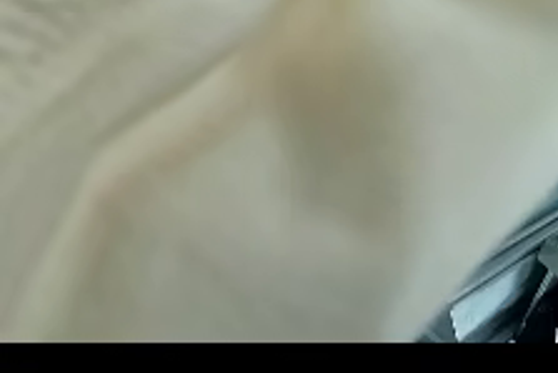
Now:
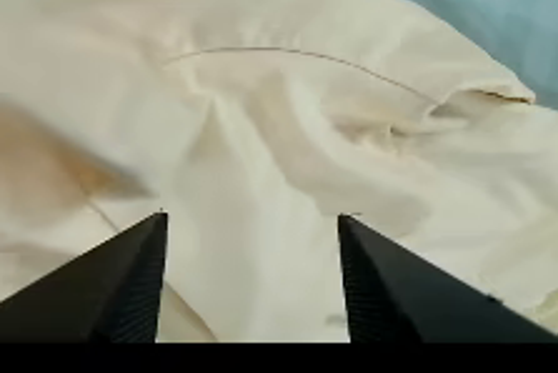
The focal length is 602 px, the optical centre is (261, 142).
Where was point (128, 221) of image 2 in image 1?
out of view
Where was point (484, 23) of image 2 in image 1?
out of view
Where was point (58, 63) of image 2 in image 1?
out of view
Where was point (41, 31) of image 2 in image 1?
out of view
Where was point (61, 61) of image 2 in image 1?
out of view
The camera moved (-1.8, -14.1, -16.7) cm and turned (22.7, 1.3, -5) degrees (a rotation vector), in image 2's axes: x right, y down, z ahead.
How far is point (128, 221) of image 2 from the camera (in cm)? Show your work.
Same point in image 1: out of view, so can't triangulate
Depth by eye ≈ 25.1 cm
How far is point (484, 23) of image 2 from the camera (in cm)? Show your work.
Same point in image 1: out of view, so can't triangulate
Depth by eye ≈ 36.3 cm
